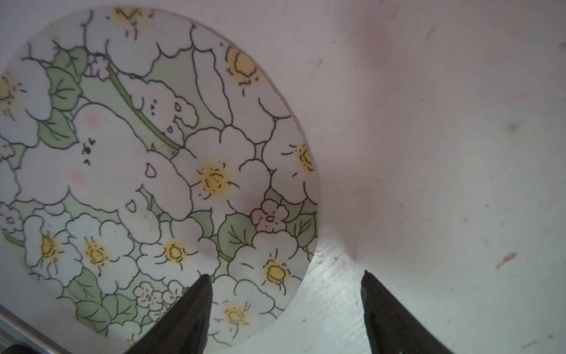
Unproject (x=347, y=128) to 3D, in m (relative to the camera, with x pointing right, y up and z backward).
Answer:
(0.029, 0.019, -0.090)

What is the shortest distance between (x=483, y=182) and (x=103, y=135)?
7.19 inches

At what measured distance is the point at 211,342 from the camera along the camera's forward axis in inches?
4.92

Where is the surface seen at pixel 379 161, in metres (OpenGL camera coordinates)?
(0.045, 0.006, -0.092)

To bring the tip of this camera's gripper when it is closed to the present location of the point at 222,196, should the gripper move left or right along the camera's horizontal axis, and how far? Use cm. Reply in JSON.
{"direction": "left", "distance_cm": 3.2}

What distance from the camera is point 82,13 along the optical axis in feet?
0.287

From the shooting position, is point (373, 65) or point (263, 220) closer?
point (373, 65)

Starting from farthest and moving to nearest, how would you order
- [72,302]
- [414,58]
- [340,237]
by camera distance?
1. [72,302]
2. [340,237]
3. [414,58]

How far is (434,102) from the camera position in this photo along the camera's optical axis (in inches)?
3.33

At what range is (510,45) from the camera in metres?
0.078

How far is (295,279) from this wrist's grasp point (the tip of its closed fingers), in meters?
0.017

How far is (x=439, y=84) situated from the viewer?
0.272ft

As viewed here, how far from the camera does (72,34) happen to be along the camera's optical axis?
0.090 meters

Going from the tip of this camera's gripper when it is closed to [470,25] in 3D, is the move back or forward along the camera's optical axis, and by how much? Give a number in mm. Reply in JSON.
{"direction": "back", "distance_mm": 18}

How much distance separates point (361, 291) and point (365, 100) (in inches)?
3.24

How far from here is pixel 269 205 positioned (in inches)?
4.01

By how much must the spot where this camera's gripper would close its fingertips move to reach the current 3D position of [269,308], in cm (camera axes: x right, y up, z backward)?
(-0.8, -2.3, -2.1)

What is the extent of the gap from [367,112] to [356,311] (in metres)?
0.102

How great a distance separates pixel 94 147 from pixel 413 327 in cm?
15.4

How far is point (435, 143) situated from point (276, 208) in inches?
3.09

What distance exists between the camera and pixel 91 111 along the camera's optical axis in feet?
0.317

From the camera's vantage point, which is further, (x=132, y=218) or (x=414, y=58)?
(x=132, y=218)

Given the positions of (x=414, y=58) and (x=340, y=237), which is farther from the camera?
(x=340, y=237)

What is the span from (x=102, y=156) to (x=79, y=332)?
0.397 feet

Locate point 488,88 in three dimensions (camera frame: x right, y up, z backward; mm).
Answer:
(85, 33, -82)

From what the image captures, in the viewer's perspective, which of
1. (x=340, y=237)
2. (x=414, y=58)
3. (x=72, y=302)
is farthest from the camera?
(x=72, y=302)

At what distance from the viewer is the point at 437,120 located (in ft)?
0.283
